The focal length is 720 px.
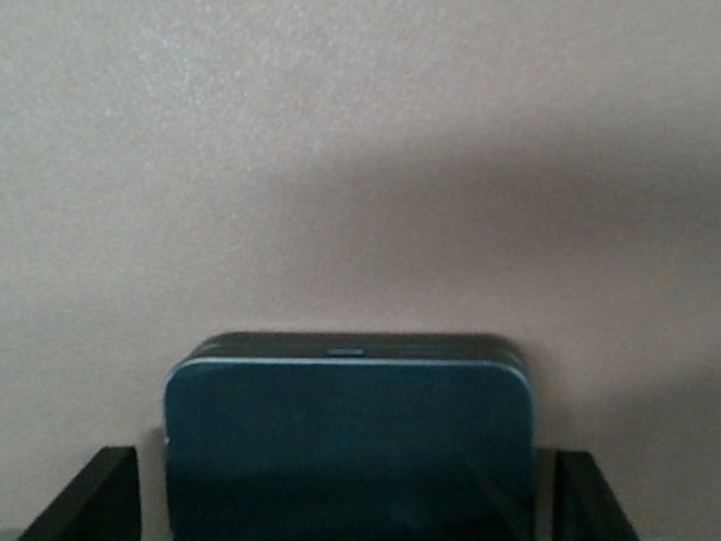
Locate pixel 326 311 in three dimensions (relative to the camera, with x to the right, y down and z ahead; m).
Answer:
(-0.007, 0.008, 0.151)

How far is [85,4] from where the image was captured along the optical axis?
0.14 meters

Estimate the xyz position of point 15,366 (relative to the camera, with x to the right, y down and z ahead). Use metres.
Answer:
(-0.075, 0.021, 0.162)

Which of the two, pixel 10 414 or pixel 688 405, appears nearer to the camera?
pixel 688 405

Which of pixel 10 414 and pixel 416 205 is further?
pixel 10 414

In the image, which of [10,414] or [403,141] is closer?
[403,141]

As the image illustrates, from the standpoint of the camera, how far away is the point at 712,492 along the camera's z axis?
14.7 centimetres

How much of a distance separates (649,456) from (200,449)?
90mm

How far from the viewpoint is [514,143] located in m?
0.14

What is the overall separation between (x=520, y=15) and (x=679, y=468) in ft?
0.32

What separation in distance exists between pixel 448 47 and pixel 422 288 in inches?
1.93

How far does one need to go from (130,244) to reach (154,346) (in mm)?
22

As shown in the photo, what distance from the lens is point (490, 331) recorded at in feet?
0.48

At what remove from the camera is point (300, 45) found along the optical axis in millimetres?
141

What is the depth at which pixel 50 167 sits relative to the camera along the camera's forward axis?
0.15 m

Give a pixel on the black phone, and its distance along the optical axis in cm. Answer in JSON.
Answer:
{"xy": [346, 475], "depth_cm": 14.0}

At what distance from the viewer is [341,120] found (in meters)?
0.14

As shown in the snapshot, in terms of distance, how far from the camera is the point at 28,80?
15.0 cm
